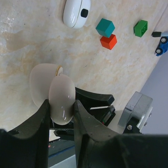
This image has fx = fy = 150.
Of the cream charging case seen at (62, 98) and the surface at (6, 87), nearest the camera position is the cream charging case seen at (62, 98).
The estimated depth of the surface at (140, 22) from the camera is 44.1 centimetres.
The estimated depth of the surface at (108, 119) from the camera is 23.4 centimetres.
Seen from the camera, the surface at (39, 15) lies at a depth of 21.0 centimetres.
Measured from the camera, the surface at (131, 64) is 57.3 centimetres away.
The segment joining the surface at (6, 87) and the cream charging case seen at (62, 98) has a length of 14.8 centimetres.
